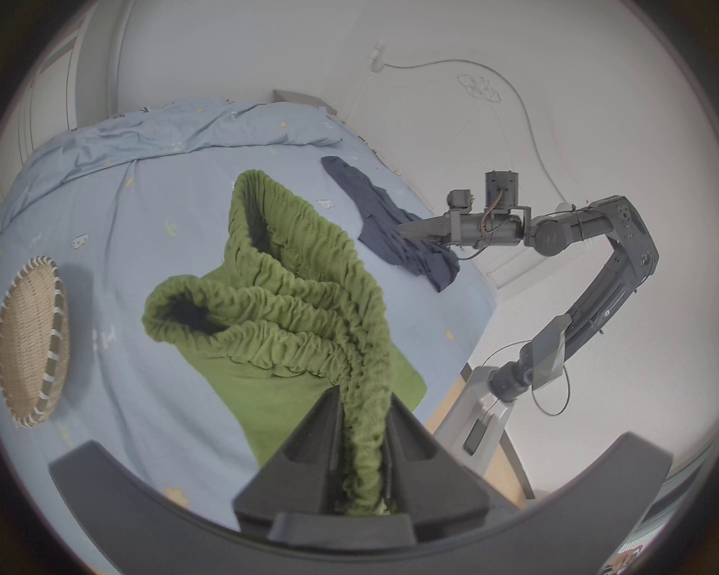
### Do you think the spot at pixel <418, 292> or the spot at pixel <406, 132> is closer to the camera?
spot at pixel <418, 292>

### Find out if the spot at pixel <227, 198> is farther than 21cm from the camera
yes

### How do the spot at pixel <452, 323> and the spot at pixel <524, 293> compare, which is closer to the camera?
spot at pixel <452, 323>

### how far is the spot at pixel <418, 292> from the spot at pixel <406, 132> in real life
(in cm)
83

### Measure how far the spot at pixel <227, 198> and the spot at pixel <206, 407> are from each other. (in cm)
41

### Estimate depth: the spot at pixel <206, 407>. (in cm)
19

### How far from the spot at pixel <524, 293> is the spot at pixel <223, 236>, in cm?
100

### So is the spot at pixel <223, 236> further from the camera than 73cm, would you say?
no

